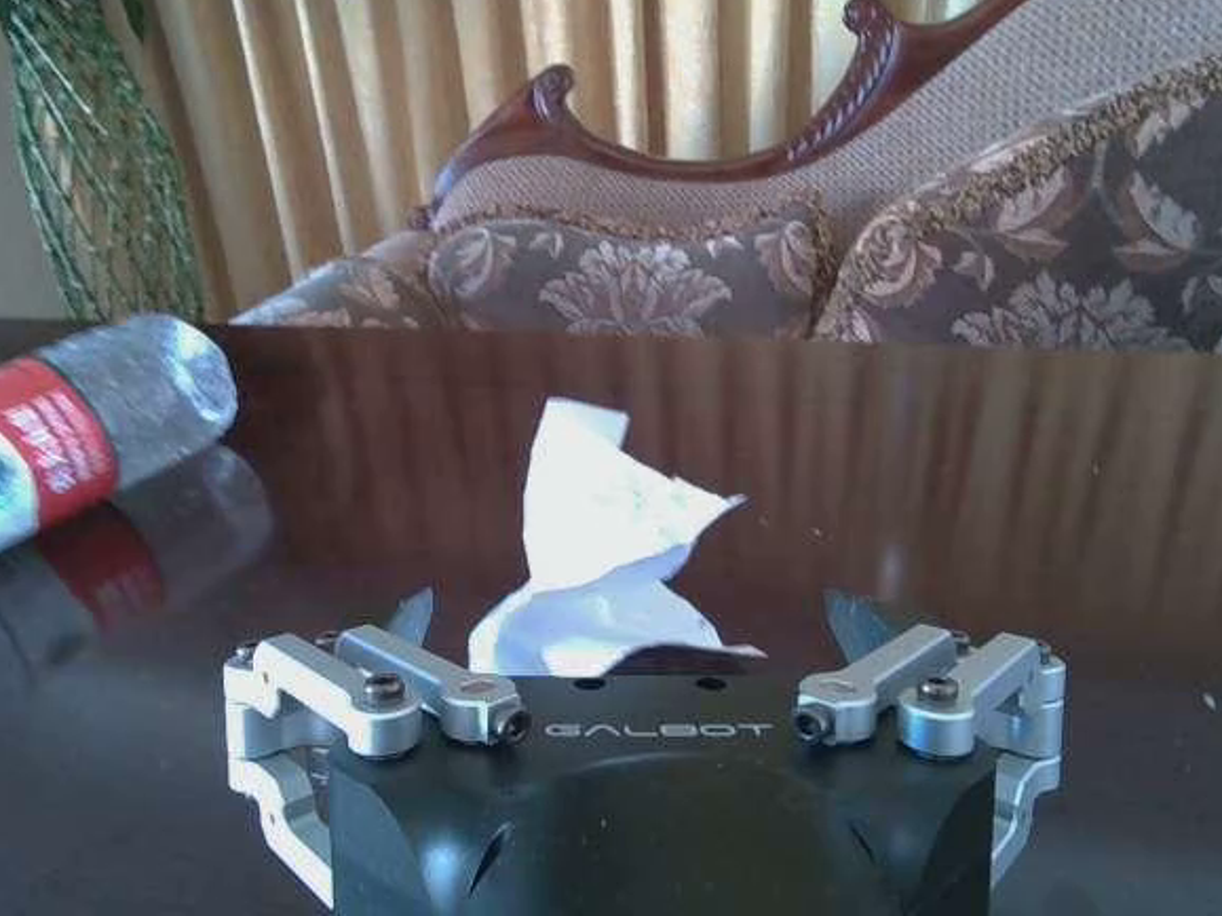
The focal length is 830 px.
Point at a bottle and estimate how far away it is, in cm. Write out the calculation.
Position in the image: (62, 440)
Endpoints: (18, 359), (91, 506)
Size in the image = sqrt((91 - 18)**2 + (506 - 359)**2) = 164 px
Real size ~ 6.2 cm
Distance = focal length * real size / size in the image = 830 * 6.2 / 164 = 31.4 cm
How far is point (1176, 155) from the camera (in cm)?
109.6
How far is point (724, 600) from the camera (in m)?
0.251
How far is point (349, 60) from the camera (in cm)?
221.4
